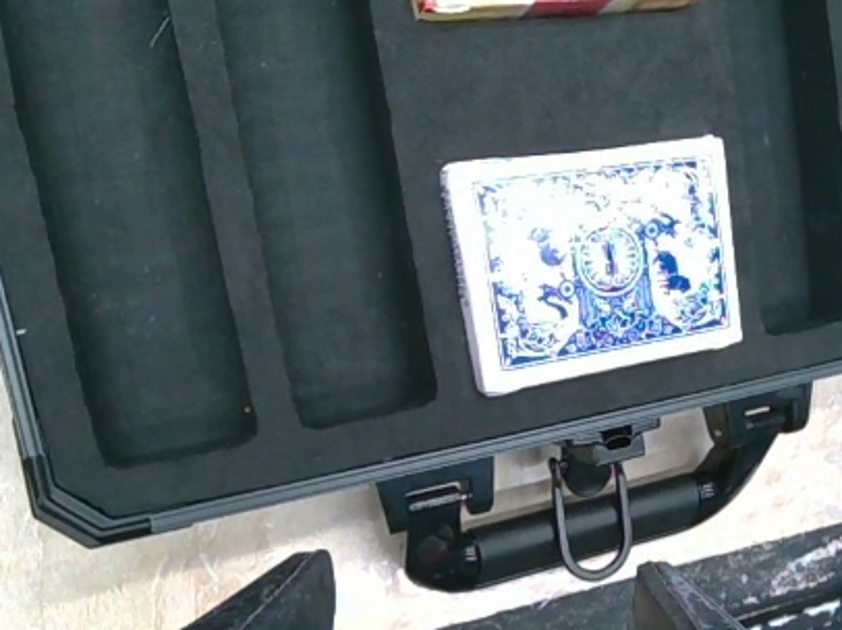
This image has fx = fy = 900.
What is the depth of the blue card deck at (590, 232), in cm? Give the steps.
Real size ~ 6.5 cm
Endpoints: (581, 153), (608, 369)
Size in the image = sqrt((608 - 581)**2 + (369 - 153)**2) = 218 px
Distance = focal length * real size / size in the image = 900 * 6.5 / 218 = 26.8 cm
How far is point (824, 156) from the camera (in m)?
0.32
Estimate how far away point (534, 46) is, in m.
0.26
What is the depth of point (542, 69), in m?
0.27
